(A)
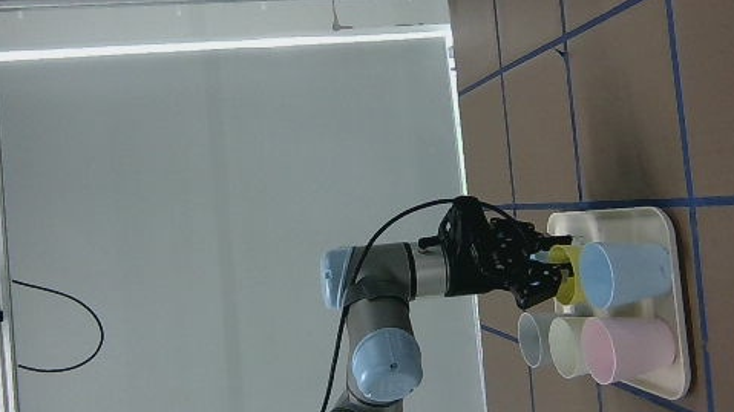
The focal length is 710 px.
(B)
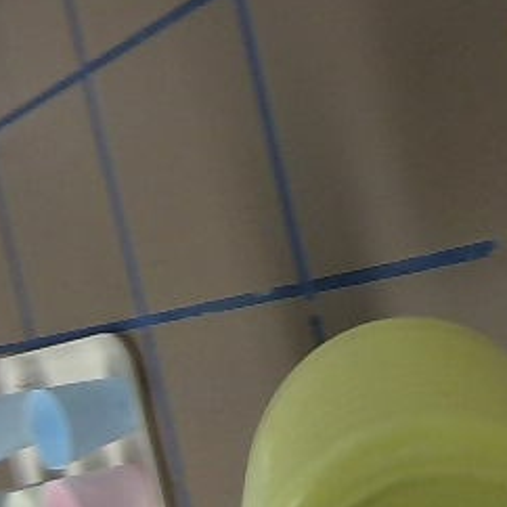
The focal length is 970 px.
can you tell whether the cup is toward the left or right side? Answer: Left
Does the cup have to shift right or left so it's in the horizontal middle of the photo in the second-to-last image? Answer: Left
